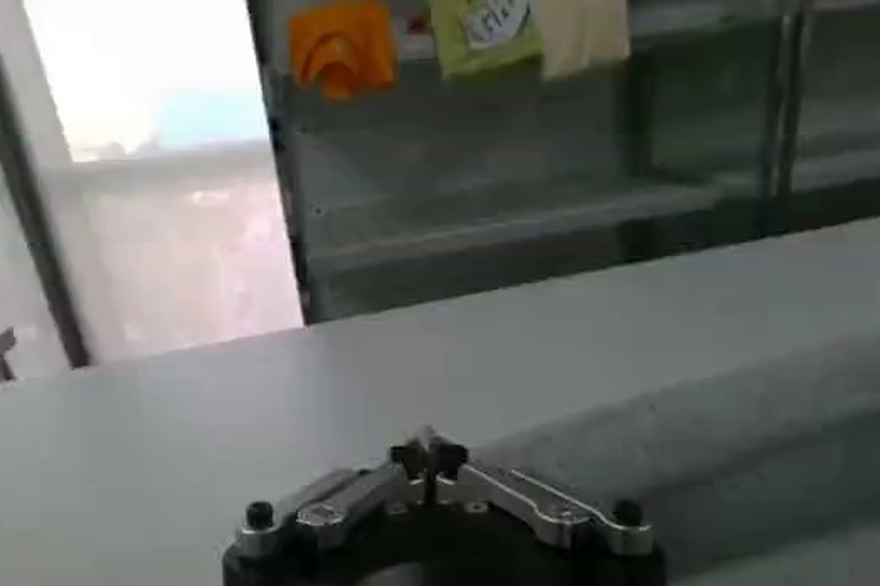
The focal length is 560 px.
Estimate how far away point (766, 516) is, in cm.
24.5
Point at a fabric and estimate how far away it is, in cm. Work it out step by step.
Location: (344, 54)
Endpoints: (292, 60), (393, 43)
Size in pixels = √((393 - 292)² + (60 - 43)²) = 102 px
Physical size ≈ 18.0 cm
Distance from the camera = focal length × physical size / size in pixels = 560 × 18.0 / 102 = 98.8 cm
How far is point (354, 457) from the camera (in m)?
0.327
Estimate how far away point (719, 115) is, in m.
1.183
